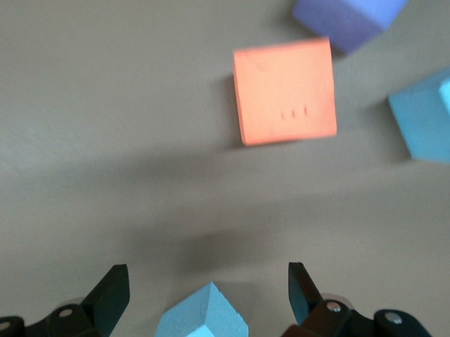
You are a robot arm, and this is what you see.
What's the actual width across the orange block located at column 283, row 81, in cm? Roughly is fine. Tell me briefly.
Answer:
My estimate is 6 cm.
What's the z-distance of the light blue block located at column 420, row 107 from the camera, in cm? Roughly is fine. Tell me briefly.
Answer:
19 cm.
